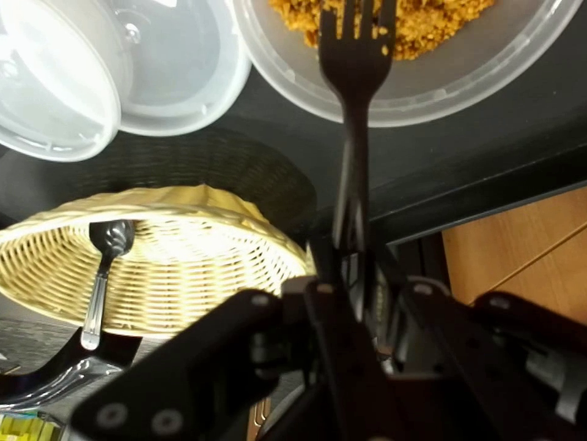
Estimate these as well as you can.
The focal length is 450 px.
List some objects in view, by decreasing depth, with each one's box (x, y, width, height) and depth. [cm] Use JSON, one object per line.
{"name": "silver spoon", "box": [81, 220, 54, 130], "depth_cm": 33.5}
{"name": "clear plastic bowl", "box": [106, 0, 145, 137], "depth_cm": 23.3}
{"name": "clear plastic bowl", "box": [234, 0, 348, 127], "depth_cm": 18.1}

